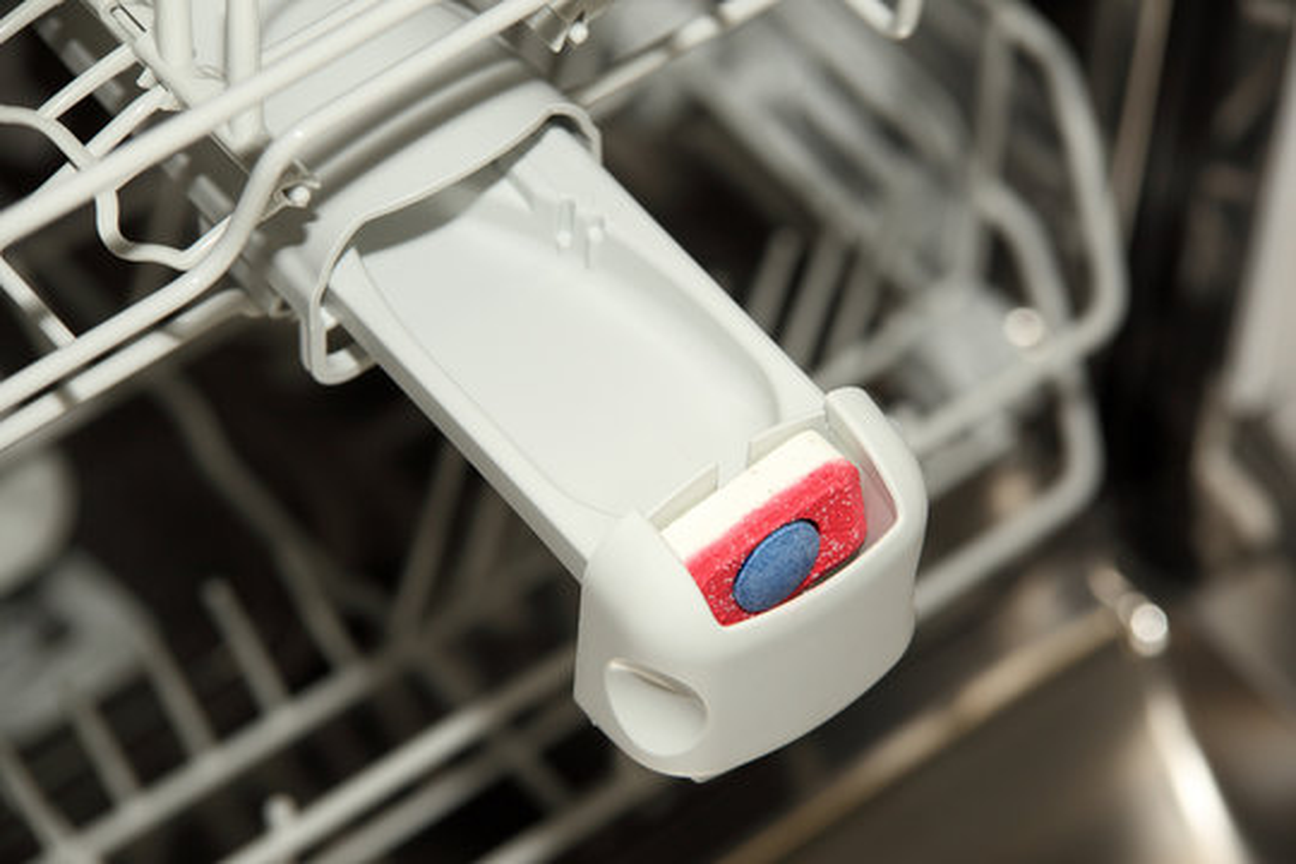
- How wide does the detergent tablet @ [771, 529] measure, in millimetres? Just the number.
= 22
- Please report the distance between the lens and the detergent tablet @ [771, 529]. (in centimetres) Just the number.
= 48.0
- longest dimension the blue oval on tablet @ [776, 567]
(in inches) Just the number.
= 0.7
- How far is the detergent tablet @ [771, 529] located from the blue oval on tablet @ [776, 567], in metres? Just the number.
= 0.007
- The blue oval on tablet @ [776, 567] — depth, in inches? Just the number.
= 19.0
